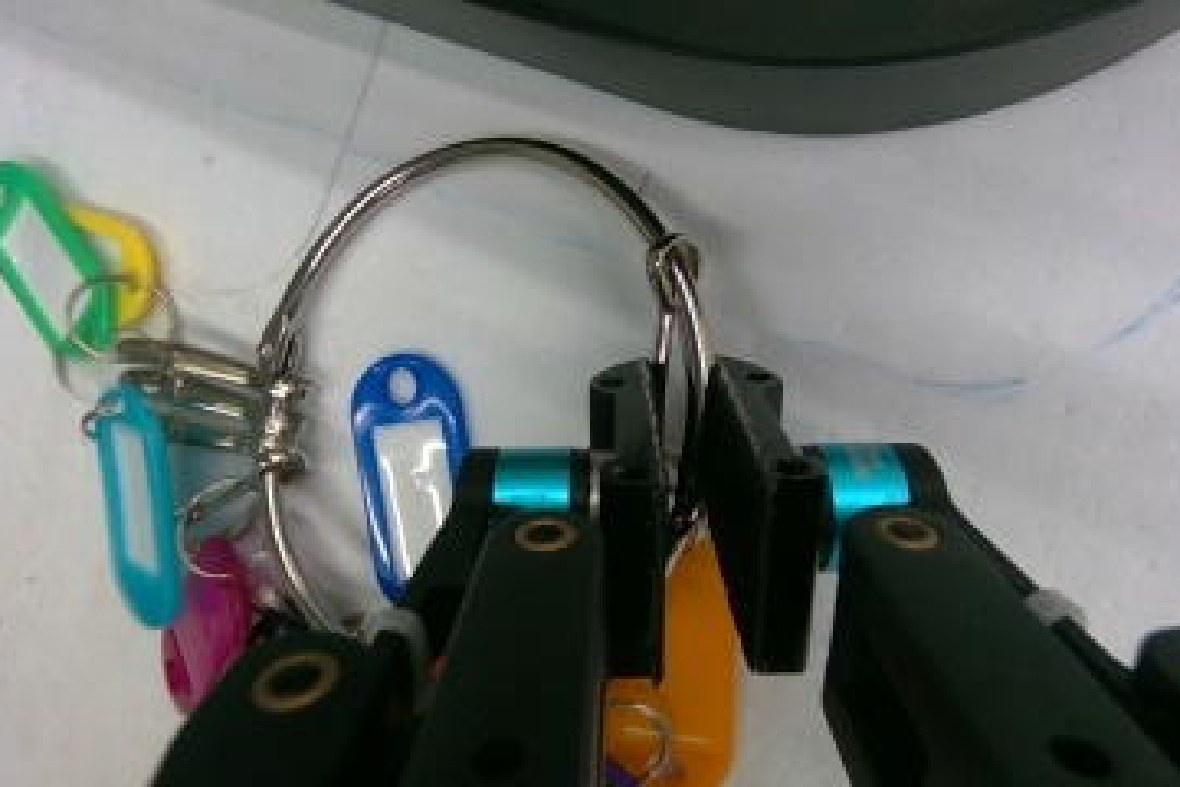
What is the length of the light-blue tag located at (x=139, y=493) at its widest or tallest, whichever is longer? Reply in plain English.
Physically, the light-blue tag located at (x=139, y=493) is about 0.048 metres in length.
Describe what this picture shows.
A black gripper with teal metal parts is closing around a large metal ring with colourful plastic tags on it, on a white surface with a dark curved object at the top.
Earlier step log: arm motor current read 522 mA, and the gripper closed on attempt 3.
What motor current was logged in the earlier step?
522 mA
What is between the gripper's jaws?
Part of a metal key ring
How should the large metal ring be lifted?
Grip the metal firmly and lift slowly so the hanging tags don't swing or snag.
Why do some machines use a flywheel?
A flywheel stores energy as it spins, which helps keep the machine's speed steady.
